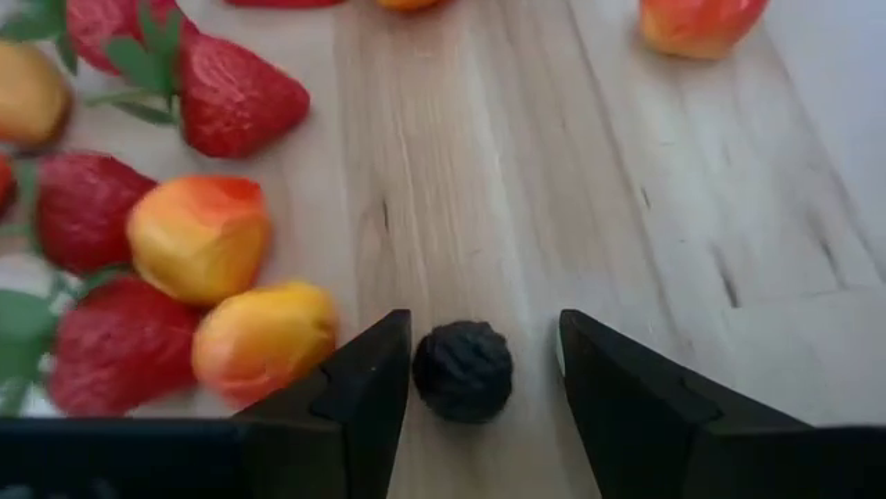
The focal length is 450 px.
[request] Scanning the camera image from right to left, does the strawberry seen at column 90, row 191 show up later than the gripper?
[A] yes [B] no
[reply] A
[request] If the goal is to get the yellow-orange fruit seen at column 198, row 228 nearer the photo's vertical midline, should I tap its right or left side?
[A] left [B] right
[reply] A
